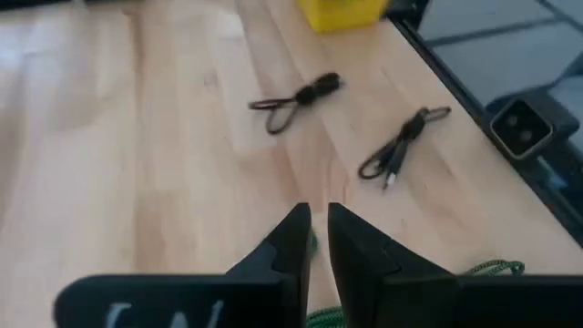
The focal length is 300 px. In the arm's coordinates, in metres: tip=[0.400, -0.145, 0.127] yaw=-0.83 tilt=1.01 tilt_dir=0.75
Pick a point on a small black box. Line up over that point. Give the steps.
Small black box: at (519, 123)
Where the gripper would land: (312, 302)
Gap right in the image: about 0.184 m
Gap up in the image: about 0.133 m
Image right, in the arm's axes = (cos(yaw), sin(yaw)) = (cos(-0.83), sin(-0.83)) = (0.675, -0.738)
Image up, in the arm's axes = (-sin(yaw), cos(yaw)) = (0.738, 0.675)
Move = gap right * image right + gap up * image up = 0.184 * (0.675, -0.738) + 0.133 * (0.738, 0.675) = (0.222, -0.046) m
Goal = tip + move = (0.400, -0.145) + (0.222, -0.046) = (0.622, -0.191) m
Length of the move = sqrt(0.222^2 + (-0.046)^2) = 0.227 m
Lined up already (within 0.02 m)? 0.227 >= 0.02, so no
